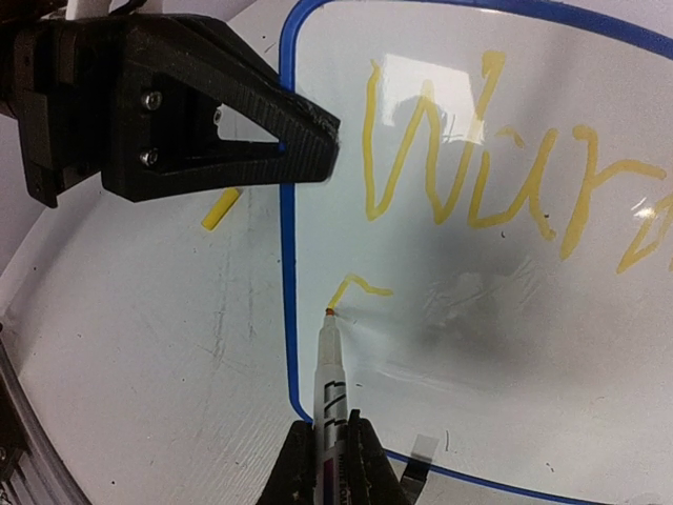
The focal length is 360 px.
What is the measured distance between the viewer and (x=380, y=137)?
0.105 meters

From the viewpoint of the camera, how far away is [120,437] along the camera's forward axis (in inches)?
9.20

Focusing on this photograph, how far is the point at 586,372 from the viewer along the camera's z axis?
107mm

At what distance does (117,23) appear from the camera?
0.277 ft

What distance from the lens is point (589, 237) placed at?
0.293 ft

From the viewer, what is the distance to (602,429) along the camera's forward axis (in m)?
0.111

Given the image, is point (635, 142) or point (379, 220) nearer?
point (635, 142)

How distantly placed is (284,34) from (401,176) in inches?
2.32

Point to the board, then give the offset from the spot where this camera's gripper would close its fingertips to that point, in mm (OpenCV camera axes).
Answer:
(505, 337), offset (60, -21, 23)

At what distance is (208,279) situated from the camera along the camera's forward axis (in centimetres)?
28.3

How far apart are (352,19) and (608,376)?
150mm

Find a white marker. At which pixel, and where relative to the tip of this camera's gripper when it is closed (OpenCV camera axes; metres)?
(329,368), offset (-0.002, -0.019, 0.004)

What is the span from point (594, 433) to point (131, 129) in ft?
0.713

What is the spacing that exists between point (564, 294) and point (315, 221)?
0.089 m

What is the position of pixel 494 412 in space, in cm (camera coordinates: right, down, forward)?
(7.0, 6.9, 13.3)

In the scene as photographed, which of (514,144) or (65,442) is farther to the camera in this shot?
(65,442)

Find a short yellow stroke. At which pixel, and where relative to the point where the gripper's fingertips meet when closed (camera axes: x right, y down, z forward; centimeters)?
(363, 285), offset (1.0, -3.9, 4.0)

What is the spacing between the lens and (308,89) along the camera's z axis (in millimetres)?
107

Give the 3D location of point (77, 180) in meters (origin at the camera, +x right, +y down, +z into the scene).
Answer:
(-0.094, -0.027, 0.110)

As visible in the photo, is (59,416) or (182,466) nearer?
(182,466)
